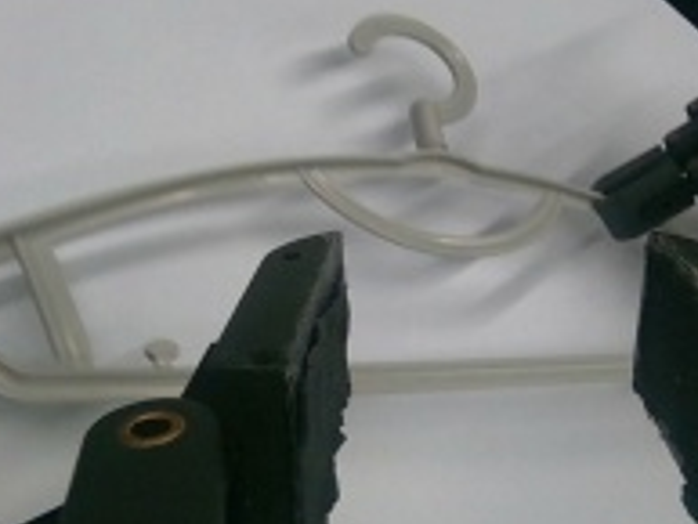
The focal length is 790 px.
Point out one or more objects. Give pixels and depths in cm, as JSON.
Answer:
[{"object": "hook", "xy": [464, 81], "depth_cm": 40.8}]

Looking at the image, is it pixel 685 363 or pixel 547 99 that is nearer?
pixel 685 363

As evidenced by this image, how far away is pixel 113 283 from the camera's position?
0.938ft

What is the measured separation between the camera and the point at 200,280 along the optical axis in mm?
298

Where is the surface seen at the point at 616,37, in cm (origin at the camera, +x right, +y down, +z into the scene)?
(17.7, -14.8, 50.1)

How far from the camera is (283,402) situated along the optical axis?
7.5cm

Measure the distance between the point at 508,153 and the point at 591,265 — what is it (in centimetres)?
7.2

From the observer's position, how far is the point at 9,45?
32.8 centimetres

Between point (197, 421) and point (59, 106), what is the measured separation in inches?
10.96

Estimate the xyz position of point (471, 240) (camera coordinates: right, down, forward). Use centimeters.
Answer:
(5.6, -1.0, 35.1)

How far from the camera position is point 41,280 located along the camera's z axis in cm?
27.7

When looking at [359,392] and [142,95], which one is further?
[142,95]

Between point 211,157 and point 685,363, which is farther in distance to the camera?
point 211,157

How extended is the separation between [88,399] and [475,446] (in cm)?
13.9

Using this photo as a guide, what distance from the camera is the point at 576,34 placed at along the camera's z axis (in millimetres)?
487

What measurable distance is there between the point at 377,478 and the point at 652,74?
34.8 centimetres

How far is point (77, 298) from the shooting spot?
278 mm

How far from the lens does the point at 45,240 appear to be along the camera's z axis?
0.286 metres
